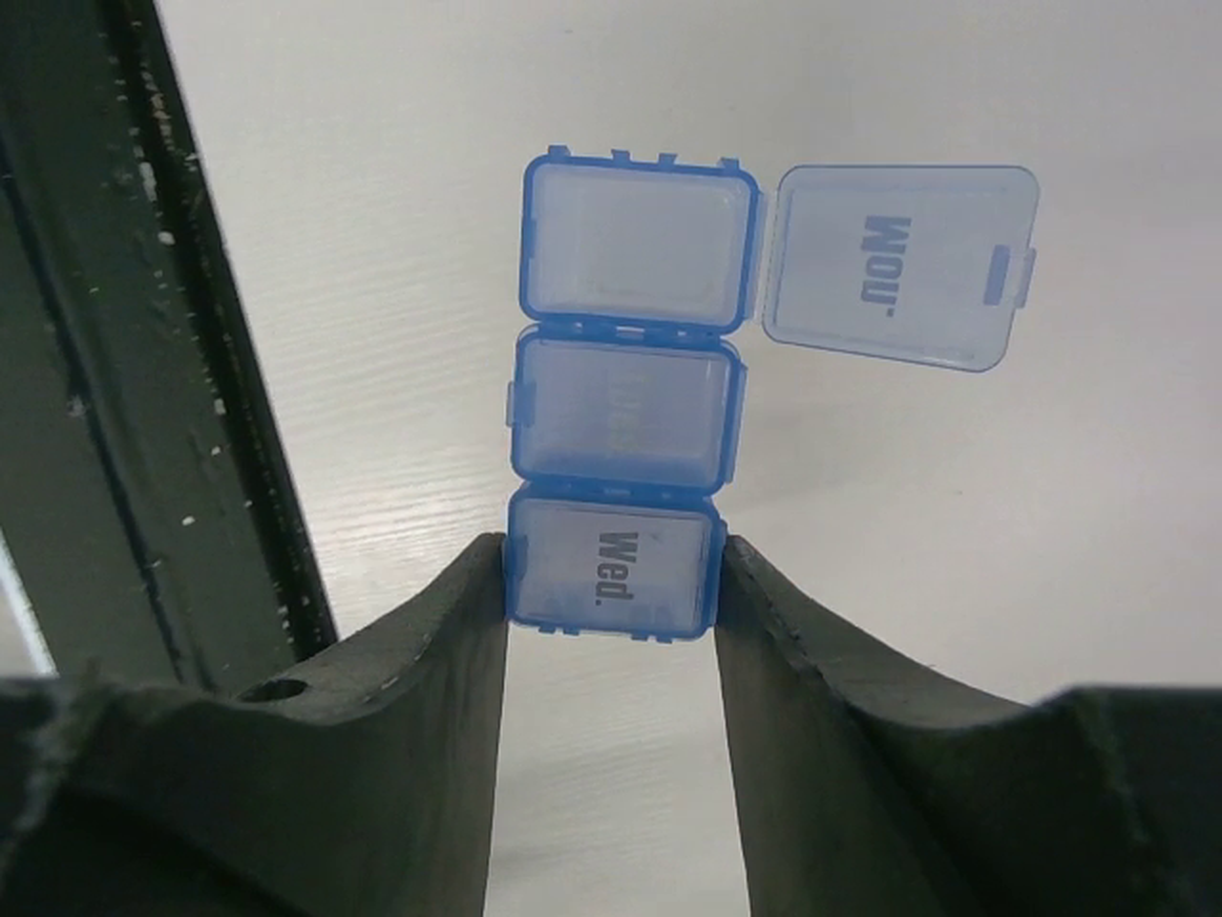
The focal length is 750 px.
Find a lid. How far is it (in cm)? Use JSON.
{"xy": [613, 411], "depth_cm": 13.5}
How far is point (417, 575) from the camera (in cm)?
36.7
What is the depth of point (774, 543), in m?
0.37
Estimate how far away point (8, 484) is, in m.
0.35
